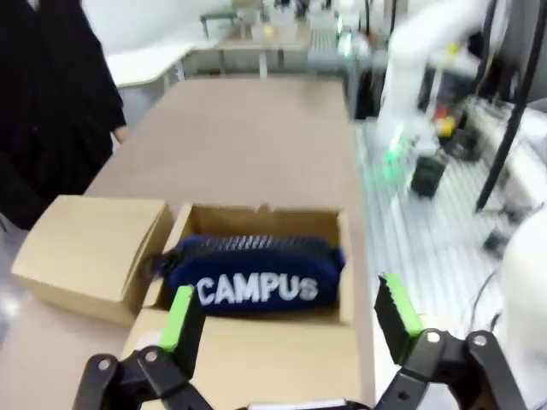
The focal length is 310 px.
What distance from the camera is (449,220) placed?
2.324 ft

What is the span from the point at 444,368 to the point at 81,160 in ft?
2.746

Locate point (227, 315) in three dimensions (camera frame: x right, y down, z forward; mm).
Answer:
(-60, 139, 389)

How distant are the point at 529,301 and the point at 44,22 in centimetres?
90.0

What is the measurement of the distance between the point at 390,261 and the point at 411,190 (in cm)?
26.1

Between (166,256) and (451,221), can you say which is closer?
(166,256)

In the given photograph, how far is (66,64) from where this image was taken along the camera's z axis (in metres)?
0.551

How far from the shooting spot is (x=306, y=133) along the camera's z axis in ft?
2.441

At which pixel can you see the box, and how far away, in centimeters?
(256, 219), 47.4 centimeters

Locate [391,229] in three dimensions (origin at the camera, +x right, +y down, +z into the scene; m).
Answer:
(0.280, 0.047, 0.702)

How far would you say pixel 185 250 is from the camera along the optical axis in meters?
0.347

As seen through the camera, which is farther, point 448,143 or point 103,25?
point 103,25

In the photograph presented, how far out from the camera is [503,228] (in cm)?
67.0

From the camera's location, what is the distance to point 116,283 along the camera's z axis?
34.8 cm

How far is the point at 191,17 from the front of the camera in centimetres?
304.6

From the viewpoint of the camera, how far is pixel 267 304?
0.380 m

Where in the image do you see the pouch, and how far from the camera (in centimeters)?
(253,278), 37.0 centimeters

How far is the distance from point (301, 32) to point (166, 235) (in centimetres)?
197.7

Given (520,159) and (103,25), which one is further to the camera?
(103,25)
